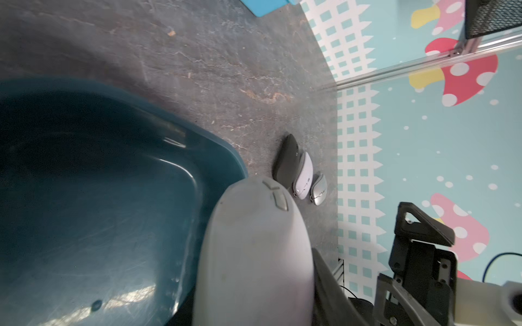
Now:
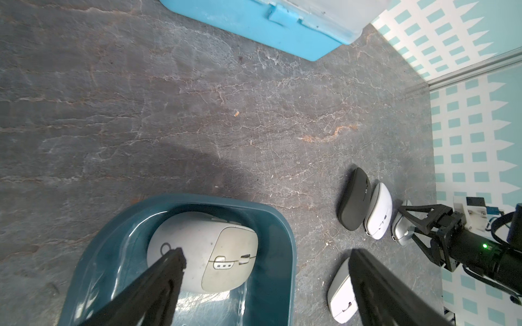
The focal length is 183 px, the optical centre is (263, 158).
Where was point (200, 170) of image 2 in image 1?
[116, 87]
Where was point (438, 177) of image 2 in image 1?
[338, 159]
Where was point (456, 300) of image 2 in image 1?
[345, 250]
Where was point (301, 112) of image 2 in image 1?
[244, 64]
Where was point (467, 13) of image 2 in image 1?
[365, 29]
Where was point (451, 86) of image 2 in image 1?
[350, 89]
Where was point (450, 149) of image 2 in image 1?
[347, 137]
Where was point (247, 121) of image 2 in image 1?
[185, 48]
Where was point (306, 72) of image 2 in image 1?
[250, 25]
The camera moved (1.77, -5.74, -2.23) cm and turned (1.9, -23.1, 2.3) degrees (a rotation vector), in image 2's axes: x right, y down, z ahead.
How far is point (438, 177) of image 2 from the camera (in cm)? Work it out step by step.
Same point in image 1: (338, 159)
Lens distortion: small
Without the rotation = (338, 159) rotated by (-1.9, 23.1, -2.3) degrees = (449, 161)
Parallax in y = 161 - 177 = -16 px
Pixels from centre = 161 - 158 = 3 px
Depth = (focal length * move down - pixels from centre * move ahead) / parallax = (183 * (-5.74) - 3 * (-2.23)) / (-16) = (-1050.42 - (-6.69)) / (-16) = -1043.73 / (-16) = 65.2 cm
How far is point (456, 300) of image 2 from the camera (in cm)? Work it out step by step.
Same point in image 1: (345, 250)
Lens distortion: small, but non-square pixels can throw off triangulation
Depth: about 56.5 cm
